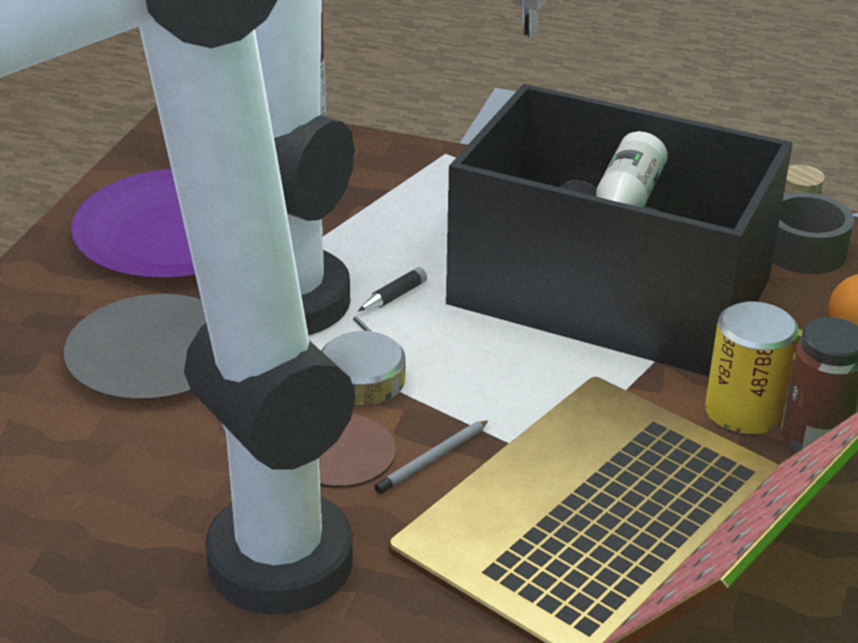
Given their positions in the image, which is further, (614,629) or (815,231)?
(815,231)

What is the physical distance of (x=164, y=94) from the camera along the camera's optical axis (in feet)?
3.258

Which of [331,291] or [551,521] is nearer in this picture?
[551,521]

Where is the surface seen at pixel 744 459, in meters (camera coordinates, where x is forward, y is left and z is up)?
(1.404, -0.292, -0.128)

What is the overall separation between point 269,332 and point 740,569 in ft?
1.237

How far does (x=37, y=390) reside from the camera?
1495 mm

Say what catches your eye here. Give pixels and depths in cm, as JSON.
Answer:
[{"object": "laptop", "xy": [611, 518], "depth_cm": 133.7}, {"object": "plate", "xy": [136, 346], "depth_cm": 155.0}]

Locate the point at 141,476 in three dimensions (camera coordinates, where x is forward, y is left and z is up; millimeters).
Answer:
(1395, 264, -142)

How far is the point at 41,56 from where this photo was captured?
0.899 meters

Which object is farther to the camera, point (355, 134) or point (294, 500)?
point (355, 134)

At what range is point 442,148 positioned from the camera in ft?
6.220

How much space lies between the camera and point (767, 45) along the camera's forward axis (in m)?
4.054

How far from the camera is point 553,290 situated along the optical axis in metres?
1.550

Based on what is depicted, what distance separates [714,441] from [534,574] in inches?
9.86

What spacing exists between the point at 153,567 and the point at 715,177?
726 millimetres

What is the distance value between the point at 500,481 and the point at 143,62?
2797 millimetres

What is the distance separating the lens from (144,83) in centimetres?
383.5

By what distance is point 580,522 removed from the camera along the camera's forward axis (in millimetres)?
1332
